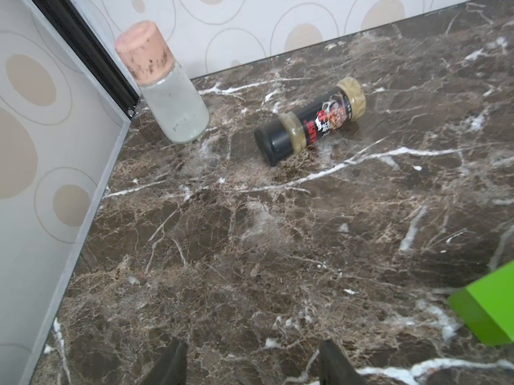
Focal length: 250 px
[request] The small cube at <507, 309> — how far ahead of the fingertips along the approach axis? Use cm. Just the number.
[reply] 3.2
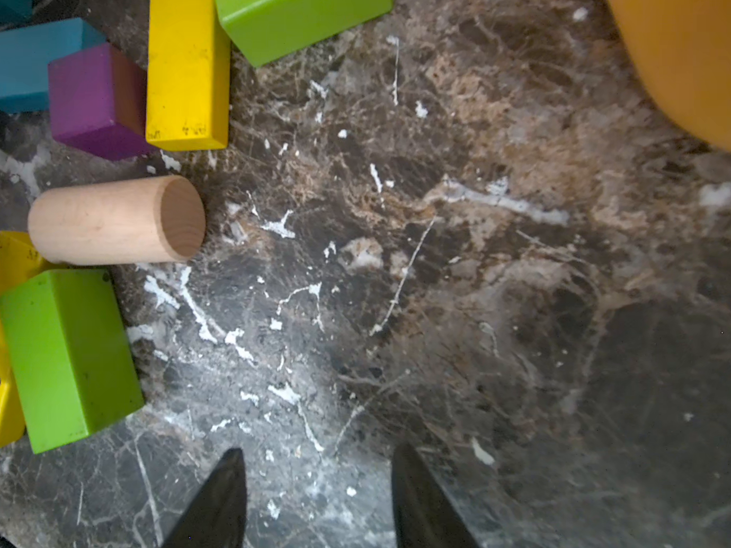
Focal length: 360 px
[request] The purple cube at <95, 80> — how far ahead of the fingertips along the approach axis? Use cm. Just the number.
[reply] 8.2
